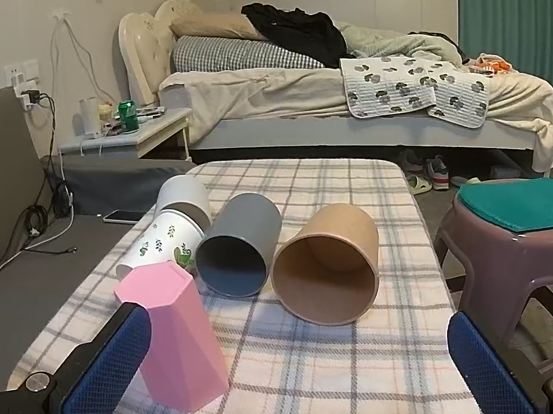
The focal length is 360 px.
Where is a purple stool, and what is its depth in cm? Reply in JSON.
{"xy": [511, 268], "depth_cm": 48.7}
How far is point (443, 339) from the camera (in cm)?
26.3
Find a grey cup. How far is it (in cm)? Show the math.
Pixel: (235, 252)
Opposite edges: (216, 291), (270, 200)
Span in pixels = sqrt((270 - 216)^2 + (291 - 200)^2) = 106 px
True span ≈ 10.9 cm
Depth = focal length * true span / span in pixels = 360 * 10.9 / 106 = 37.0 cm
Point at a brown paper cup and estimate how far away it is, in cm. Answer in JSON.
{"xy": [325, 273], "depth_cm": 34.5}
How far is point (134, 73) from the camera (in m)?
1.457
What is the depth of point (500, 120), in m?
1.417
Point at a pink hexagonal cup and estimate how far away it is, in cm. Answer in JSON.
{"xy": [183, 370], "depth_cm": 20.1}
